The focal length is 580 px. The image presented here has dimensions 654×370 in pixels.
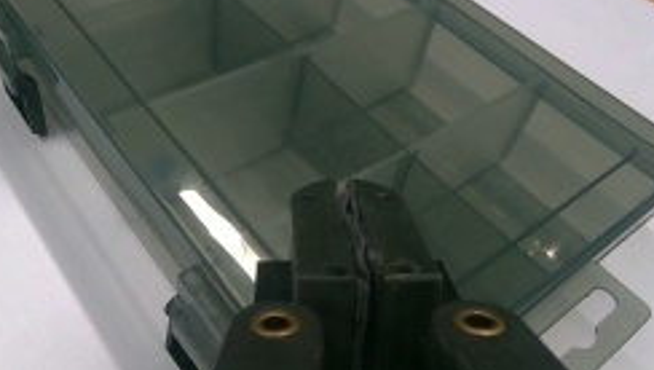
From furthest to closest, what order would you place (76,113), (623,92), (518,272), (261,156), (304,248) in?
(623,92) > (261,156) > (76,113) > (518,272) > (304,248)

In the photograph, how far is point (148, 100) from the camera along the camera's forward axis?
0.15m

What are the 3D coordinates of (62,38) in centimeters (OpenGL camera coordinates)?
(-7.5, 4.2, -16.1)

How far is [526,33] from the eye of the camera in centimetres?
28.4

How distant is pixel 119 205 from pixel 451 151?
0.10 metres

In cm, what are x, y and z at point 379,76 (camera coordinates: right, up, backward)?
(1.9, 3.9, -21.4)

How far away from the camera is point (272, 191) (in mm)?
193

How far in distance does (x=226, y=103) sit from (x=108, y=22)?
4.9 centimetres

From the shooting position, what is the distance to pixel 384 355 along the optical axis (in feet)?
0.26

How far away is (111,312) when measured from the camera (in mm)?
158

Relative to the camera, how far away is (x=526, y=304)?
12.7 cm

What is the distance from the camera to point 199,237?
12.5cm

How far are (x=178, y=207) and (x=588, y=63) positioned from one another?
0.718ft

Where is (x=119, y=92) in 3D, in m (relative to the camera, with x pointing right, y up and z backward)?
(-0.055, 0.024, -0.150)

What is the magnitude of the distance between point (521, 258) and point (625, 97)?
0.531 feet

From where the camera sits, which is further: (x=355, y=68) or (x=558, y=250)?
(x=355, y=68)

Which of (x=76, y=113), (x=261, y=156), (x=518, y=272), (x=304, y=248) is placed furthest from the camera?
(x=261, y=156)

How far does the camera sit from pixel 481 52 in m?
0.20

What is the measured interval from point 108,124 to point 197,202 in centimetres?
3.3

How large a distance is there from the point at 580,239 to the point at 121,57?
0.15m

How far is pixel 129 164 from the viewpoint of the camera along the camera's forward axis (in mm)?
135

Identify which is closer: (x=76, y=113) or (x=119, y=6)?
(x=76, y=113)

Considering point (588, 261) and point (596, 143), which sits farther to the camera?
point (596, 143)
